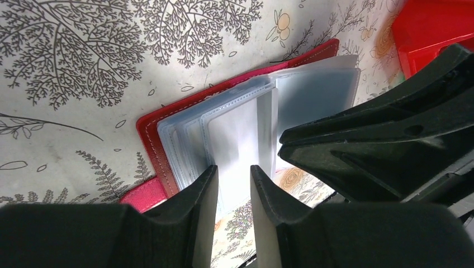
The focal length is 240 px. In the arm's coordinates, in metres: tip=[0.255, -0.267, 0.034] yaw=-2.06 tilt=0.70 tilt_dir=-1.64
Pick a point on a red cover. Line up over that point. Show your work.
Red cover: pixel (150, 192)
Where the gripper would land: (227, 160)
Offset right in the image ≈ -0.047 m
Offset up in the image ≈ -0.011 m
Image right, in the arm's axes = (cos(yaw), sin(yaw)) = (cos(-2.06), sin(-2.06)) = (-0.470, -0.883)
Image up, in the arm's axes = (-sin(yaw), cos(yaw)) = (0.883, -0.470)
Move = offset right × image right + offset up × image up = -0.047 × (-0.470, -0.883) + (-0.011) × (0.883, -0.470) = (0.012, 0.047) m
Goal = tip + move = (0.255, -0.267) + (0.012, 0.047) = (0.267, -0.220) m
Length of the move = √(0.012² + 0.047²) = 0.049 m
Already lined up (within 0.02 m)? 0.049 ≥ 0.02, so no
